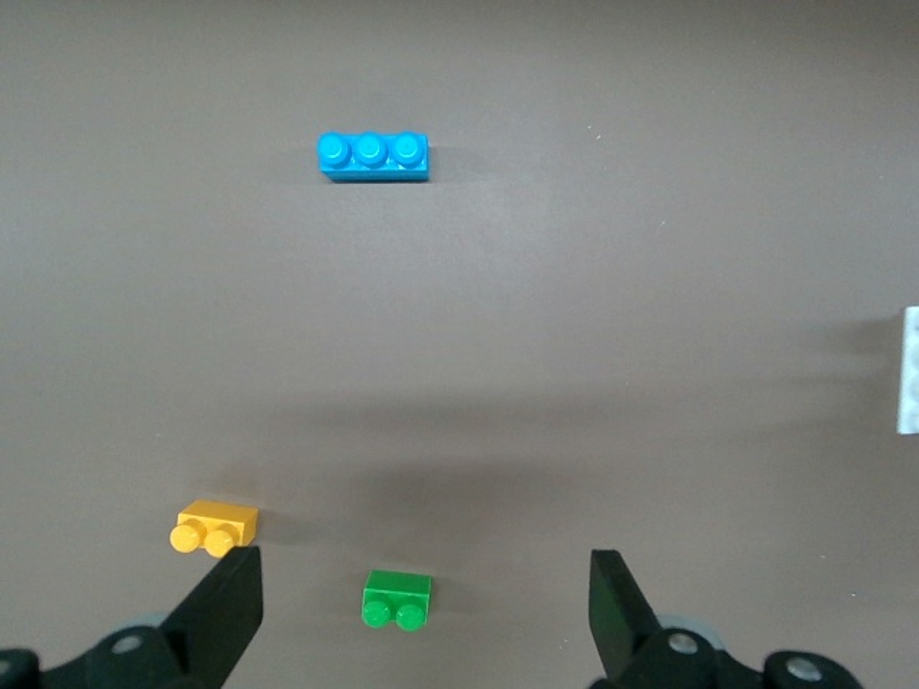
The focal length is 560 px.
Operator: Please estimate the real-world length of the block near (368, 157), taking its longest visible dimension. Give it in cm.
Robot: Roughly 9.3 cm.
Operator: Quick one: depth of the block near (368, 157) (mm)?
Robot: Roughly 470 mm.
